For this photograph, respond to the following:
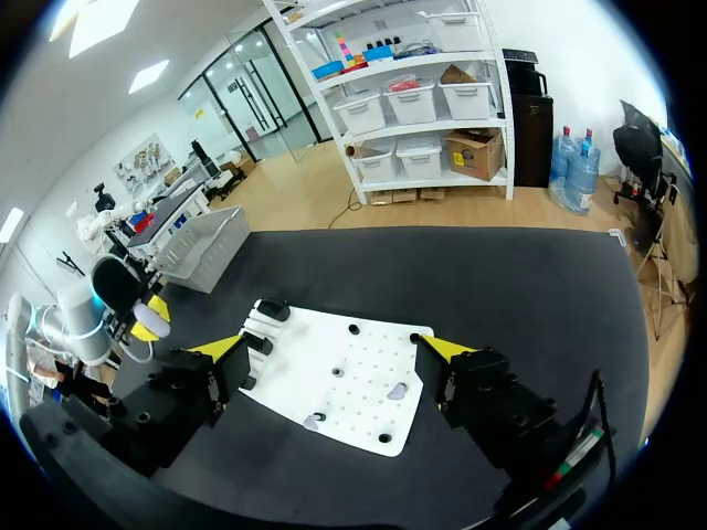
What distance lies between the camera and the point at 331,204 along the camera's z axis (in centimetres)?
200.5

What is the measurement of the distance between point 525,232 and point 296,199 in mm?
2242

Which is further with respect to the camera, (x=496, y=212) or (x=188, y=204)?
(x=188, y=204)

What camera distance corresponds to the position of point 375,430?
0.647ft

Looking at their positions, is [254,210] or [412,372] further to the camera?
[254,210]

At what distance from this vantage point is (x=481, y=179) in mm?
1274

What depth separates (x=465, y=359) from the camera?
2.77 inches

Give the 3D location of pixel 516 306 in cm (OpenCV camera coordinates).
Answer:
(21.9, 6.1, 22.5)

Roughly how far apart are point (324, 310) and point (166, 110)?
5.219 meters

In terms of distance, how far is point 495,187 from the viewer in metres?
1.410

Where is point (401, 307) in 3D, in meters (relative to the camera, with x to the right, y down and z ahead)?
(0.080, 0.065, 0.295)

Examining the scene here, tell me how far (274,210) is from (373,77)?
161.0 cm

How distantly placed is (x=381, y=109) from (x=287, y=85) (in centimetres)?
256.6

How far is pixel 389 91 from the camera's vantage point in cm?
104.0

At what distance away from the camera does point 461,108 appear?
97.2 centimetres

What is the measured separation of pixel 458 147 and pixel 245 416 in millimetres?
1605

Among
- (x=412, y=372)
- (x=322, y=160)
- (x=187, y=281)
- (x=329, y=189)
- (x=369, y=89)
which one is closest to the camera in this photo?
(x=412, y=372)

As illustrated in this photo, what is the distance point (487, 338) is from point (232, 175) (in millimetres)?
4193

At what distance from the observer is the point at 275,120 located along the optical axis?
9.598 feet

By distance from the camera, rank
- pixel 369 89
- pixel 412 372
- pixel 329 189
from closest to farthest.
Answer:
1. pixel 412 372
2. pixel 369 89
3. pixel 329 189

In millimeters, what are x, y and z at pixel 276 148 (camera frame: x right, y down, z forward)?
(-1146, -1978, 3799)

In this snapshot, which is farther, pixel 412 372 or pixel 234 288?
pixel 234 288

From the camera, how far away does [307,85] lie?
275.1cm
